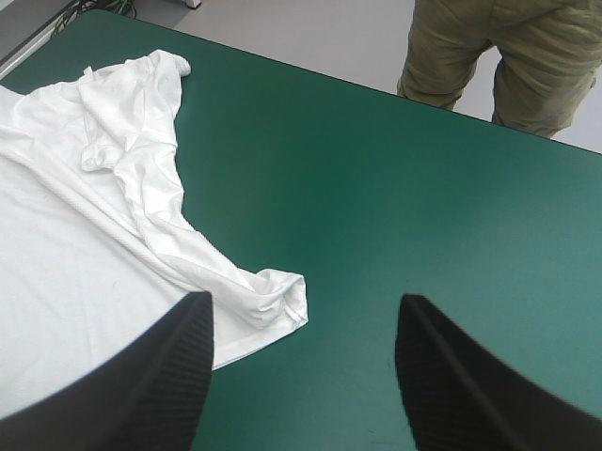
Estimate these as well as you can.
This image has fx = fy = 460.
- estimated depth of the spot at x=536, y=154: 60.8 cm.
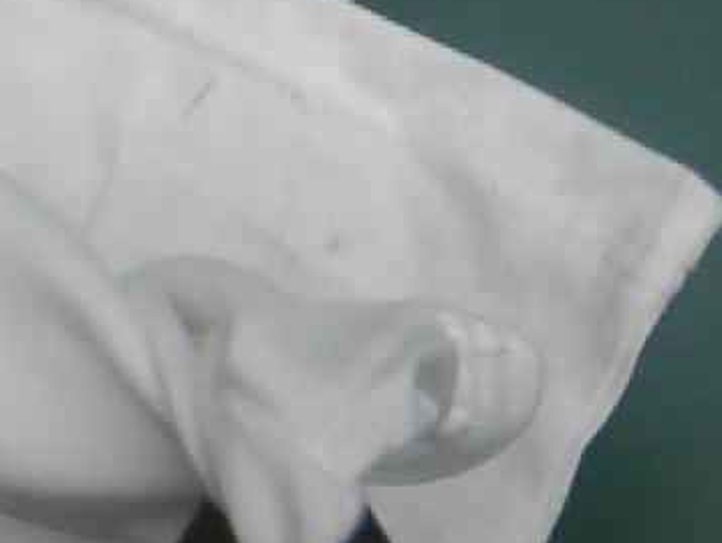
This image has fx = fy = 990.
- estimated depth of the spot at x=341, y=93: 23.2 cm.
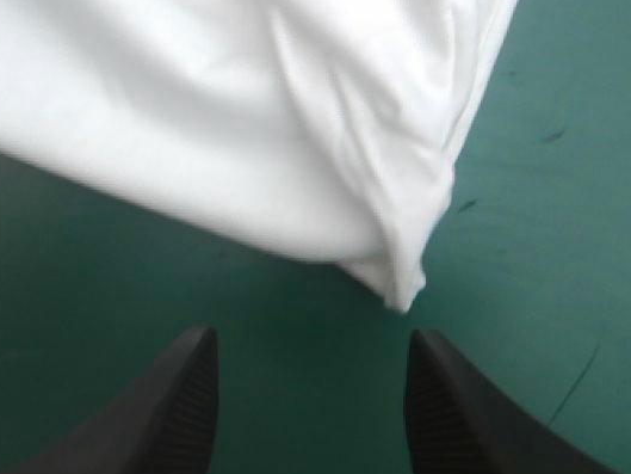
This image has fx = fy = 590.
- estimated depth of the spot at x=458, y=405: 9.0 cm.
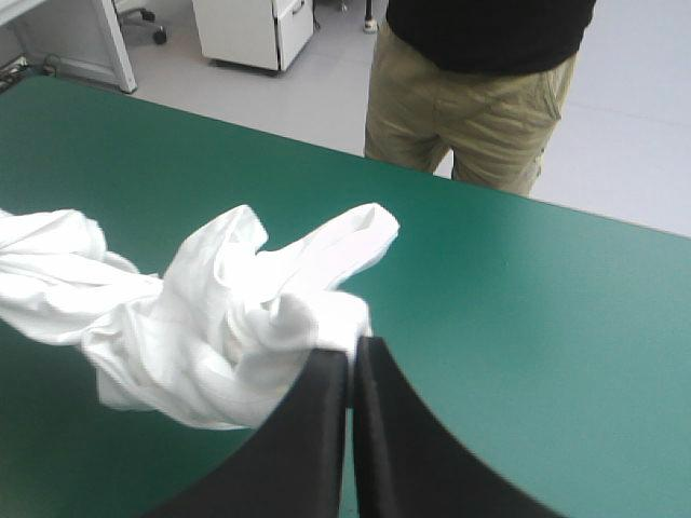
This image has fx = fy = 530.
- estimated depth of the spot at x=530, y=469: 50.6 cm.
